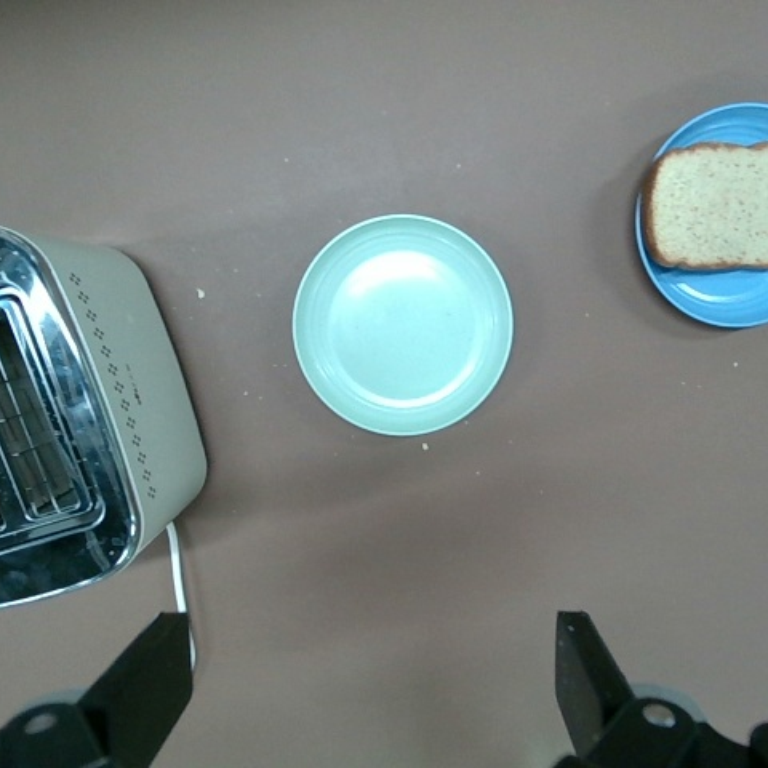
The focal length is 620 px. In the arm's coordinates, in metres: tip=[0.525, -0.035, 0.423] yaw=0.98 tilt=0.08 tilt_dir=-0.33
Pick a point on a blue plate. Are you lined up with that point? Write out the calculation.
Blue plate: at (404, 311)
Going straight down, the gripper lands at: (393, 381)
Error right in the picture: about 0.011 m
Error up in the picture: about 0.065 m
Picture right, in the arm's axes = (cos(yaw), sin(yaw)) = (cos(0.98), sin(0.98)) = (0.557, 0.830)
Picture up, in the arm's axes = (-sin(yaw), cos(yaw)) = (-0.830, 0.557)
Move = error right * picture right + error up * picture up = 0.011 * (0.557, 0.830) + 0.065 * (-0.830, 0.557) = (-0.048, 0.045) m
Target = tip + move = (0.525, -0.035) + (-0.048, 0.045) = (0.477, 0.010) m
Distance to move = sqrt((-0.048)^2 + 0.045^2) = 0.066 m
Lined up (within 0.02 m)? 0.066 >= 0.02, so no
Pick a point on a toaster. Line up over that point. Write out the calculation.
Toaster: at (45, 327)
Going straight down, the gripper lands at: (393, 381)
Error right in the picture: about -0.218 m
Error up in the picture: about 0.068 m
Picture right, in the arm's axes = (cos(yaw), sin(yaw)) = (cos(0.98), sin(0.98)) = (0.557, 0.830)
Picture up, in the arm's axes = (-sin(yaw), cos(yaw)) = (-0.830, 0.557)
Move = error right * picture right + error up * picture up = -0.218 * (0.557, 0.830) + 0.068 * (-0.830, 0.557) = (-0.178, -0.143) m
Target = tip + move = (0.525, -0.035) + (-0.178, -0.143) = (0.347, -0.178) m
Distance to move = sqrt((-0.178)^2 + (-0.143)^2) = 0.228 m
Lined up before the move (within 0.02 m)? 0.228 >= 0.02, so no
